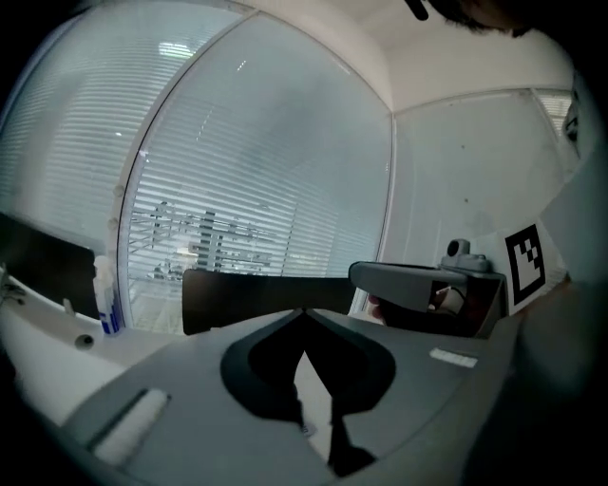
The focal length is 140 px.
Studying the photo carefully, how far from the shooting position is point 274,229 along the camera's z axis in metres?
0.468

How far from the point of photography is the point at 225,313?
0.392 m

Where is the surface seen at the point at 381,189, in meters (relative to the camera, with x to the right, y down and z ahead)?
(0.471, -0.323, 0.786)

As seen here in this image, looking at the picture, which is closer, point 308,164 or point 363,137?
point 308,164

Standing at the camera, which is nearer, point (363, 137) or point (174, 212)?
point (174, 212)

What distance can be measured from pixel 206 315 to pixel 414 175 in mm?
1247

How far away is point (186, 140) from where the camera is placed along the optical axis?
0.279 metres

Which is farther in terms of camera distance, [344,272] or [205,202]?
[344,272]

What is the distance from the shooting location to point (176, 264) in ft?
1.065

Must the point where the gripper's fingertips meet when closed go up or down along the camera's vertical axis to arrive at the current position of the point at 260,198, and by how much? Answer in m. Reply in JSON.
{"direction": "up", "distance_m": 0.190}

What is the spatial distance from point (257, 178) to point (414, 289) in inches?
18.12

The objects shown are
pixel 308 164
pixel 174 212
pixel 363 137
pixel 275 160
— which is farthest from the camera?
pixel 363 137

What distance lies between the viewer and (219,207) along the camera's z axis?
14.60 inches

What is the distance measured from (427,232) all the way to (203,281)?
1.037 metres

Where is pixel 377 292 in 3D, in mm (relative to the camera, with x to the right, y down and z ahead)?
(55, 38, 97)

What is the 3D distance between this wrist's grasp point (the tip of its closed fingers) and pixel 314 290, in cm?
49.5

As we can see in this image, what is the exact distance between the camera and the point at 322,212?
0.567 m

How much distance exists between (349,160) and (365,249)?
473mm

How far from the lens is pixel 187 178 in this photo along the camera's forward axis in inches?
12.12

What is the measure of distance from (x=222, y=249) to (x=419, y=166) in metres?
1.134

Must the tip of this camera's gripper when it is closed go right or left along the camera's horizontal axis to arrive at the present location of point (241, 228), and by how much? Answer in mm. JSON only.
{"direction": "left", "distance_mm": 197}

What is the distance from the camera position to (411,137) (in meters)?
0.729

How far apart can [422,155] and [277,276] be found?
1104 millimetres

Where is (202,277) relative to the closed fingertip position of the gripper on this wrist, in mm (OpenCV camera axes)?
(-291, 46, 236)

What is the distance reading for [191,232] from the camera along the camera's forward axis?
339 mm

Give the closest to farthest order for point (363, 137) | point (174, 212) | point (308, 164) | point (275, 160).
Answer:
point (174, 212)
point (275, 160)
point (308, 164)
point (363, 137)

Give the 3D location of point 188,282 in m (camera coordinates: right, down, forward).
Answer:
(-0.319, 0.111, 0.325)
